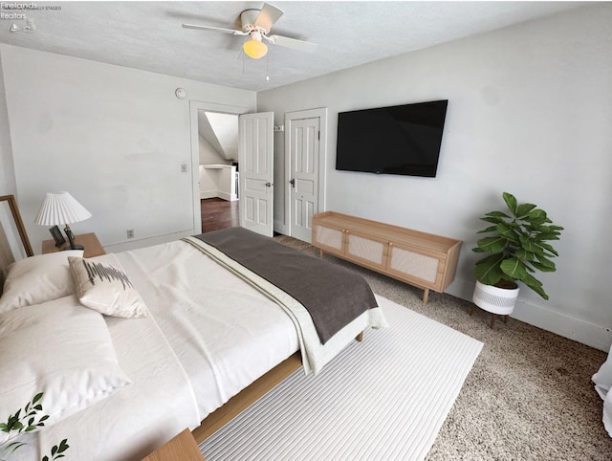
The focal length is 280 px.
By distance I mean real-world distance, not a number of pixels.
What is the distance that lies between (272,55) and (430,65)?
1.65 meters

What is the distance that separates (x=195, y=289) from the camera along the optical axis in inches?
69.9

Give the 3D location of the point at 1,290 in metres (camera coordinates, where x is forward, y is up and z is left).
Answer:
(1.67, -0.36, 1.82)

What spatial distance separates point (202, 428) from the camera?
4.05ft

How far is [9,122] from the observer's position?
9.43 ft

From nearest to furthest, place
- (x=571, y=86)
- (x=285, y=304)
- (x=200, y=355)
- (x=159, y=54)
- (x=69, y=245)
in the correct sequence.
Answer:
1. (x=200, y=355)
2. (x=285, y=304)
3. (x=571, y=86)
4. (x=69, y=245)
5. (x=159, y=54)

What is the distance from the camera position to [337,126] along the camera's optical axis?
12.2ft

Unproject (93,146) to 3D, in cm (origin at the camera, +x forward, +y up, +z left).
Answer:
(341, 102, 260)

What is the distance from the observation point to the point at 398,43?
267cm

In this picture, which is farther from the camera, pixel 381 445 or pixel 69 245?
pixel 69 245

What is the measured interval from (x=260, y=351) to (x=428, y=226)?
2.38 metres

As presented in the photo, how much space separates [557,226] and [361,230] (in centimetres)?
172

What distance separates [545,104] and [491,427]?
235 cm

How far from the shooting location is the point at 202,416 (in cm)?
116

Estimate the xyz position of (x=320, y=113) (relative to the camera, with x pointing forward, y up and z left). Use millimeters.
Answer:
(3848, 1614, -204)

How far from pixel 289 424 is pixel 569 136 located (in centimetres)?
283

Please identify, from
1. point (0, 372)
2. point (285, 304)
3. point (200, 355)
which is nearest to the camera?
point (0, 372)

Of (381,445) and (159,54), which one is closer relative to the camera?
(381,445)

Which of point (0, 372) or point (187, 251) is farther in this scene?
point (187, 251)

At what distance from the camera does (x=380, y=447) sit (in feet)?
4.68

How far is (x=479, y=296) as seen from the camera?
7.95 ft

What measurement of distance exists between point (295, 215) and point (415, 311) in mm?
2486

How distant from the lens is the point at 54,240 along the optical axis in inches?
107
